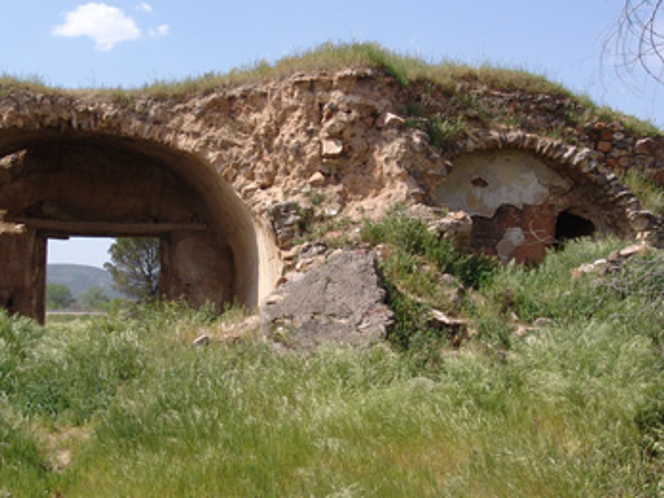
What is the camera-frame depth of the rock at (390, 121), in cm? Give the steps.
Edge pixels: (375, 121), (405, 120)
True span parallel to the image plane ≈ 35.2 cm
Span in pixels = √((405 - 375)² + (121 - 120)²) = 30 px
Focal length ≈ 760 px
Depth = focal length × true span / span in pixels = 760 × 35.2 / 30 = 891.7 cm
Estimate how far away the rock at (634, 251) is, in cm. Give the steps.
Edge pixels: (619, 253), (650, 247)
True span parallel to the image plane ≈ 32.8 cm
Span in pixels = √((650 - 619)² + (253 - 247)²) = 32 px
Depth = focal length × true span / span in pixels = 760 × 32.8 / 32 = 779.0 cm
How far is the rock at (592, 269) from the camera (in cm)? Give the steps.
Edge pixels: (571, 274), (608, 264)
True span parallel to the image plane ≈ 38.7 cm
Span in pixels = √((608 - 571)² + (274 - 264)²) = 38 px
Depth = focal length × true span / span in pixels = 760 × 38.7 / 38 = 774.0 cm
